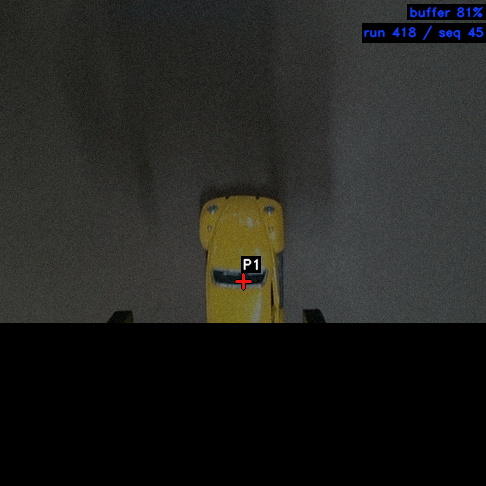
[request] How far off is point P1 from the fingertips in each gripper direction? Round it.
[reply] right 0.01 metres, up 0.01 metres and forward 0.02 metres
